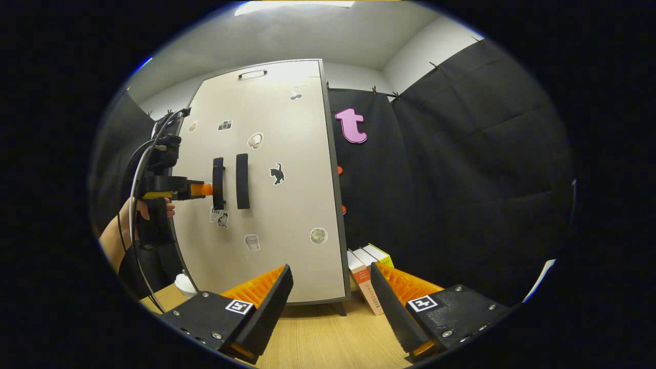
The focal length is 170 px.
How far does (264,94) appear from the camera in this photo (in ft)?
1.304

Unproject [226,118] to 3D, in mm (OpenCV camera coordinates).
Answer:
(-306, -239, 372)

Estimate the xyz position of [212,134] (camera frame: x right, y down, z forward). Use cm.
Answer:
(-33.7, -17.9, 36.0)

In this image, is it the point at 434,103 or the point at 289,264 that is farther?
the point at 434,103

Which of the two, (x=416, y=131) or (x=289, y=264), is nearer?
(x=289, y=264)

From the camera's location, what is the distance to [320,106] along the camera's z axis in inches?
16.46

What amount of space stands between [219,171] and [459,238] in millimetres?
1005

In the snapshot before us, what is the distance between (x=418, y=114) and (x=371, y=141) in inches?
15.03

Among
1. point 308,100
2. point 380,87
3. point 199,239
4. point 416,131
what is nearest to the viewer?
point 199,239

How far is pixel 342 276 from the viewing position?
37.9 cm

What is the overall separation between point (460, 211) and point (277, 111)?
2.945 feet

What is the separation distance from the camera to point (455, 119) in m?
0.560

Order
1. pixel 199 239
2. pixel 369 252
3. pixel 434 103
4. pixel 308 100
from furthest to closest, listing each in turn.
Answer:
pixel 434 103 > pixel 369 252 > pixel 308 100 > pixel 199 239

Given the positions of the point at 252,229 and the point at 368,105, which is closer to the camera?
the point at 252,229

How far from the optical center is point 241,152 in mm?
364

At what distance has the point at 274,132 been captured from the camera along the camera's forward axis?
0.385m

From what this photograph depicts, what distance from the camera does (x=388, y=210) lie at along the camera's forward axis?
86.4 centimetres

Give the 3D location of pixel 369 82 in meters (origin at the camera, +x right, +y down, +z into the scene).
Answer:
(0.459, -1.355, 1.428)

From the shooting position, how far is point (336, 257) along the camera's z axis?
1.250 feet

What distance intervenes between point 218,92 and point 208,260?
0.628m

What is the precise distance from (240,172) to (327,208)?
8.78 inches

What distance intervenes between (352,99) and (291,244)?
3.469 ft

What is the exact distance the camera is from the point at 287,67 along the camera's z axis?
0.435 meters
